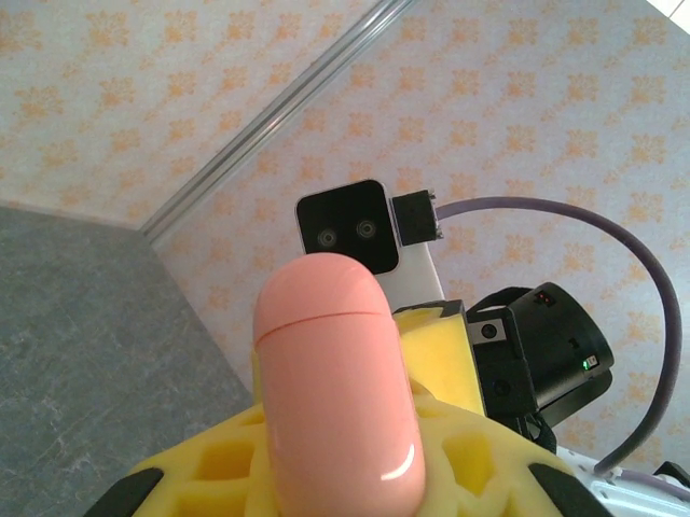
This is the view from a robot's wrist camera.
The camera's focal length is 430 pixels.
(1) How much distance separates the camera from point x=217, y=60? Tell me briefly.
Solution: Point x=217, y=60 is at a depth of 0.643 m.
(2) I need to know which is nearer the camera, point x=593, y=435 or point x=421, y=362. Tell me briefly.
Solution: In the depth comparison of point x=593, y=435 and point x=421, y=362, the closer one is point x=421, y=362.
(3) How much is the distance from point x=217, y=60 to point x=646, y=148? Tell me briefly.
Solution: Going straight from point x=217, y=60 to point x=646, y=148 covers 0.694 m.
(4) How far away from the viewer does point x=540, y=249 sit? Tell me briefly.
Solution: Point x=540, y=249 lies at roughly 0.711 m from the camera.
(5) Which of point x=409, y=154 and point x=71, y=114 is at the front, depth-wise? Tell me briefly.
Solution: For point x=409, y=154 versus point x=71, y=114, closer to the camera is point x=71, y=114.
